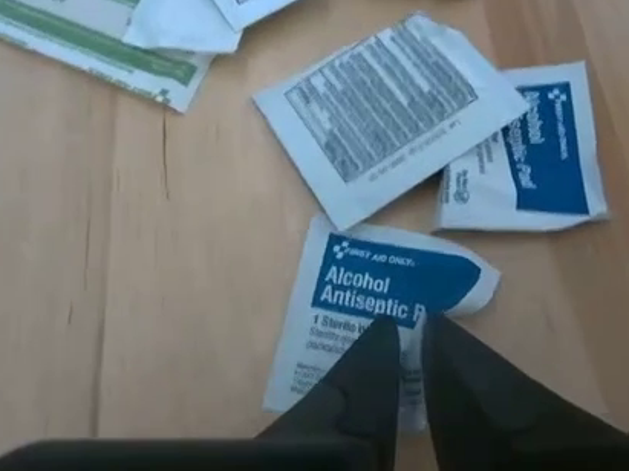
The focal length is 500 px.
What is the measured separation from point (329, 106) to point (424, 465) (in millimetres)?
95

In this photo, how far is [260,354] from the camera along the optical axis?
118 mm

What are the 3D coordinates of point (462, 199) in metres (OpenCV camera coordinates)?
(0.038, -0.009, 0.123)

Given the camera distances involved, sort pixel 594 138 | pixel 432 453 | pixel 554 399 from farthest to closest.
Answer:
pixel 594 138 → pixel 432 453 → pixel 554 399

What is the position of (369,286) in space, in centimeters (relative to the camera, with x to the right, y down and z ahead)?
(1.4, 1.2, 12.0)

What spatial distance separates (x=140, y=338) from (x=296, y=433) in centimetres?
7.6

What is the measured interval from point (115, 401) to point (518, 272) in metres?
0.10

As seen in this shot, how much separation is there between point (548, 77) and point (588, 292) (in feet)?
0.20

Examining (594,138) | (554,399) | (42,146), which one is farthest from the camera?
(42,146)

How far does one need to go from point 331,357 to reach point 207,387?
0.097 ft

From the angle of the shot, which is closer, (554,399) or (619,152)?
(554,399)

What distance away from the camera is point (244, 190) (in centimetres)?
13.4

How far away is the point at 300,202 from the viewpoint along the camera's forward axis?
0.429 feet

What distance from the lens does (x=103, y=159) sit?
0.467 ft

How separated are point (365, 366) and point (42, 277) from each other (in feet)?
0.31

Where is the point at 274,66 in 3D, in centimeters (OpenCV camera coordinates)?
(-1.1, -4.9, 14.7)

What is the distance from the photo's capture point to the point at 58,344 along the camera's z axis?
4.92 inches

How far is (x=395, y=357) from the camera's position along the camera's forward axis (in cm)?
8.3

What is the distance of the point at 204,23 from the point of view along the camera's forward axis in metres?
0.15

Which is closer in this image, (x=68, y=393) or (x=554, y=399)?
(x=554, y=399)

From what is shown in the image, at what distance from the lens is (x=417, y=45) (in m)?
0.14

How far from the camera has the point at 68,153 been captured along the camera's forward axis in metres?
0.14
